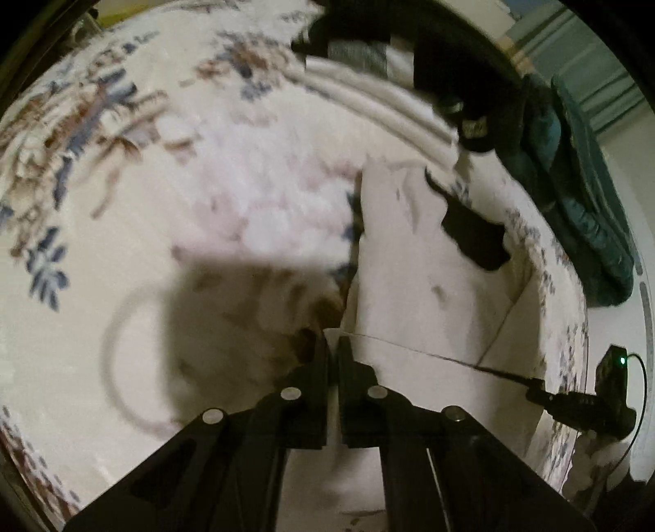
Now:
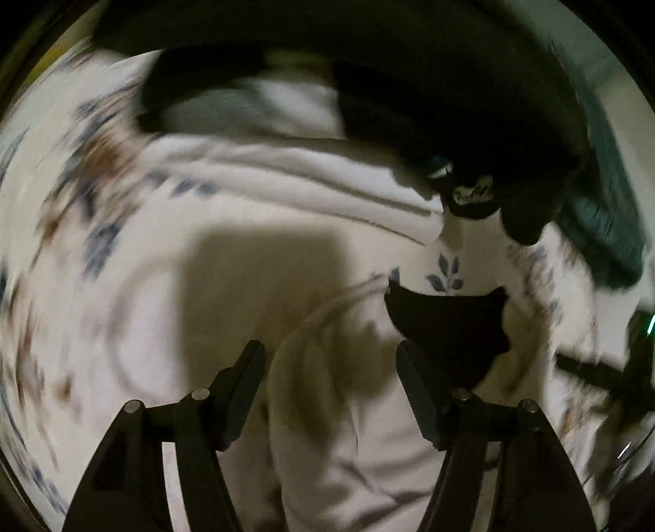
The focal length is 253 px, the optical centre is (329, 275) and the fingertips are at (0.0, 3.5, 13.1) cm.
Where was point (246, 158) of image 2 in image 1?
[358, 85]
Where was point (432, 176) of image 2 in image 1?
[451, 110]
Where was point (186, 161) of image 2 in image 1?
[318, 76]
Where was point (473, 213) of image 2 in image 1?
[476, 146]
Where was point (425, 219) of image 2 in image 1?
[448, 147]
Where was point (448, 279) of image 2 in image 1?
[462, 195]
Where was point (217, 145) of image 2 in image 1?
[344, 71]
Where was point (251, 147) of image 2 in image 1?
[363, 80]
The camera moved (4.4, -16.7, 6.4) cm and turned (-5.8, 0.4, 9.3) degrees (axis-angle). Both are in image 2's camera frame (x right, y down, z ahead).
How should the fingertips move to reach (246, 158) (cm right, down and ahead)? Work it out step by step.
In image 1: (358, 85)
Lens distortion: too large to triangulate
Depth by eye ≈ 13.3 cm
Right of the camera ≈ -5.0 cm
Down from the camera ≈ -7.0 cm
From the fingertips = (right, down, depth) - fingertips = (-5.0, -7.0, 13.3) - (0.0, 3.5, 13.1) = (-5.0, -10.5, 0.2) cm
Would the fingertips close on that exact spot? no
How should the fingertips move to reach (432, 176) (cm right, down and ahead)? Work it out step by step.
In image 1: (451, 110)
Lens distortion: too large to triangulate
Depth by eye ≈ 12.9 cm
Right of the camera ≈ 5.9 cm
Down from the camera ≈ -5.7 cm
From the fingertips = (right, down, depth) - fingertips = (5.9, -5.7, 12.9) - (0.0, 3.5, 13.1) = (5.9, -9.2, -0.2) cm
Would the fingertips close on that exact spot? no
